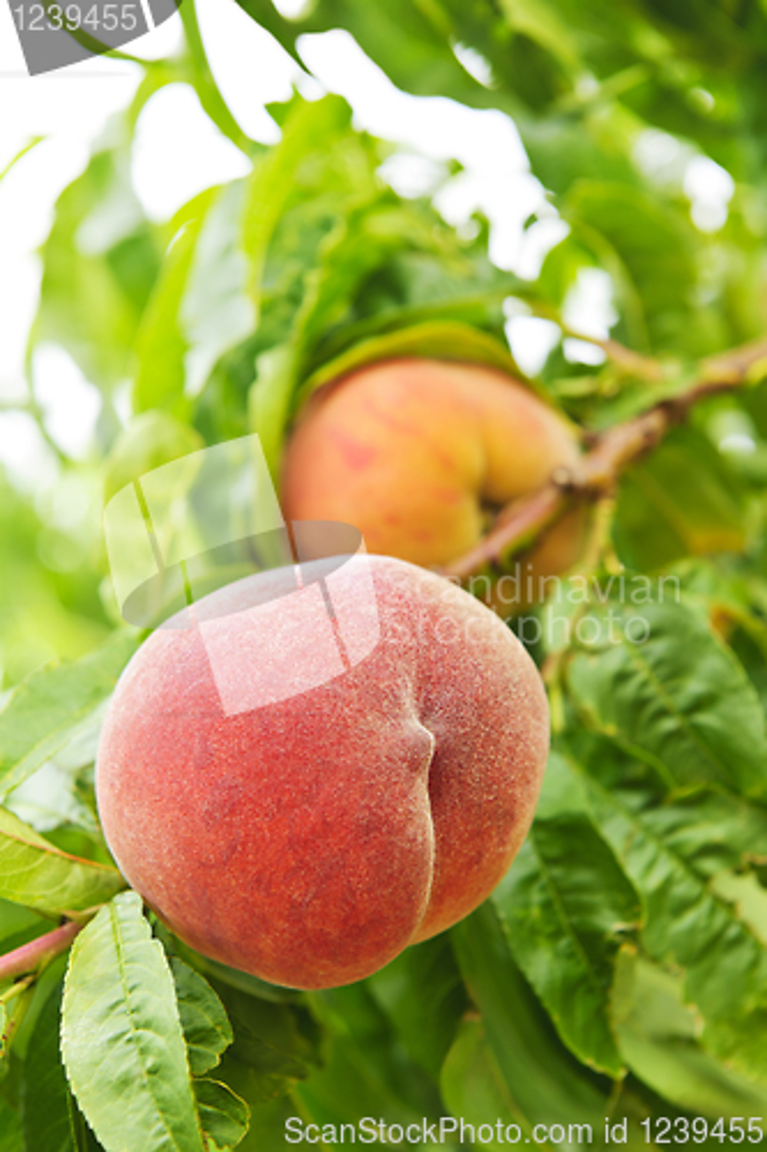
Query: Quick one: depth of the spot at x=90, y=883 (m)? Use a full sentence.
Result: The camera is separated from the spot at x=90, y=883 by 0.248 meters.
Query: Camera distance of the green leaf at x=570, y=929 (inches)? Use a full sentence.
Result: Relative to the camera, the green leaf at x=570, y=929 sits at a depth of 11.5 inches.
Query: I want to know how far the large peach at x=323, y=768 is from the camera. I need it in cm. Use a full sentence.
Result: In this image, the depth of the large peach at x=323, y=768 is roughly 22.5 centimeters.
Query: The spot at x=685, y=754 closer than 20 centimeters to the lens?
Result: no
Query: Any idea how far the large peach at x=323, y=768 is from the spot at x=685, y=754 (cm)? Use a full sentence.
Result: Between the large peach at x=323, y=768 and the spot at x=685, y=754, the distance is 13.0 centimeters.
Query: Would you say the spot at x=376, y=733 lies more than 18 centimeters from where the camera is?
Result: yes
